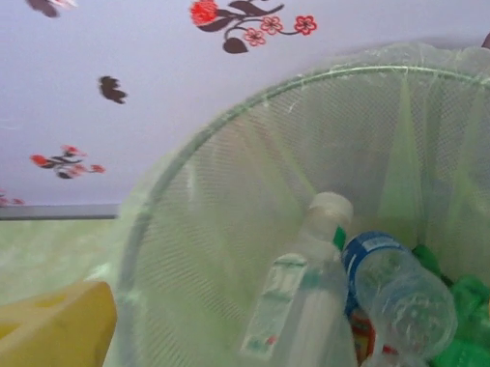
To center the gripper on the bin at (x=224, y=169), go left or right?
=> Left.
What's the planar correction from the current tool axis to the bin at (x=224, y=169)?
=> Left: 53 mm, then down: 57 mm.
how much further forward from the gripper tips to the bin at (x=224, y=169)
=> 176 mm.
